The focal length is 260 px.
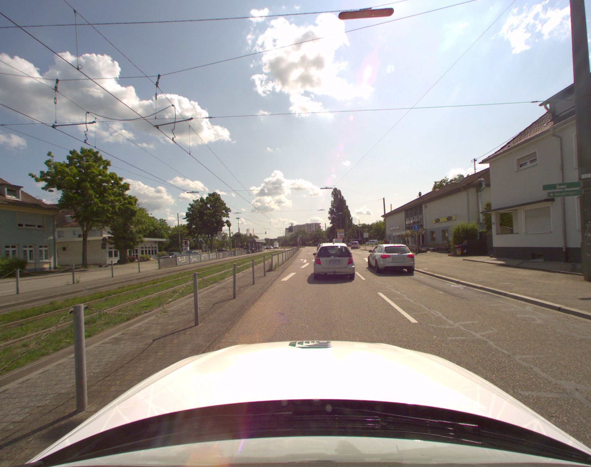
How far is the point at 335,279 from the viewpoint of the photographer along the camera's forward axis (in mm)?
10817

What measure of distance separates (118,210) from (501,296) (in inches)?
1296

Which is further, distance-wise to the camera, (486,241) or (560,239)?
(486,241)

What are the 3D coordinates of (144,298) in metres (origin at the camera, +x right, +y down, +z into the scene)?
(-4.94, 2.13, 8.61)

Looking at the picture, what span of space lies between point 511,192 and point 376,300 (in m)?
14.8

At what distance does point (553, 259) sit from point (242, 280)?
15.7 m

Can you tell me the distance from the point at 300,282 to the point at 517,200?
1447cm

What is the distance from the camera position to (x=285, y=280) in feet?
36.1

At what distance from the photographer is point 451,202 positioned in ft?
96.7

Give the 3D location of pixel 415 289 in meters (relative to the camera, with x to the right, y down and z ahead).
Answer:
(3.91, 1.79, 8.13)

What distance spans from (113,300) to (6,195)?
27.1 metres

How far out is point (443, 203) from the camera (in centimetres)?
3134

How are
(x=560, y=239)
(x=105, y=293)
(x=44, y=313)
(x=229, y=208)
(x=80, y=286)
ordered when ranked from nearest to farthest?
(x=44, y=313) → (x=105, y=293) → (x=80, y=286) → (x=560, y=239) → (x=229, y=208)

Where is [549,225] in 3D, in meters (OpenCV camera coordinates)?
(13.39, -0.41, 12.98)

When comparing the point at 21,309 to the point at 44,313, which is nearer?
the point at 44,313

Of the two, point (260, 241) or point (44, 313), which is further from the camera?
point (260, 241)

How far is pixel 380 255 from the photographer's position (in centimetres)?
1240

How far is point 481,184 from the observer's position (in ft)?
83.8

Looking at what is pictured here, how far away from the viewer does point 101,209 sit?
2557cm

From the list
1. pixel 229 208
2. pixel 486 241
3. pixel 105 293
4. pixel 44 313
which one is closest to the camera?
pixel 44 313

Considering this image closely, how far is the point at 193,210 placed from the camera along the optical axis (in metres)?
54.2

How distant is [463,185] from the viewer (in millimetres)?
26346

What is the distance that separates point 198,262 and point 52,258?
1551cm
